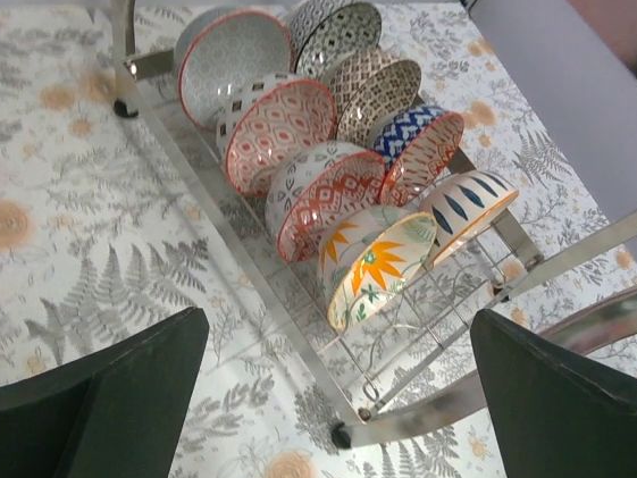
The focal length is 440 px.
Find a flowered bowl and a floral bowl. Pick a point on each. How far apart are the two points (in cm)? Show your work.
Flowered bowl: at (467, 201), depth ≈ 38.0 cm
Floral bowl: at (243, 44), depth ≈ 38.7 cm
Offset across the image ≈ 24.0 cm
Depth offset = 38.7 − 38.0 = 0.7 cm
Total distance = √(offset across the image² + depth offset²) = √(24.0² + 0.7²) = 24.0 cm
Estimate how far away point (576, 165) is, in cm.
74.5
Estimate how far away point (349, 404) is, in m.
0.327
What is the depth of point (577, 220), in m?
0.654
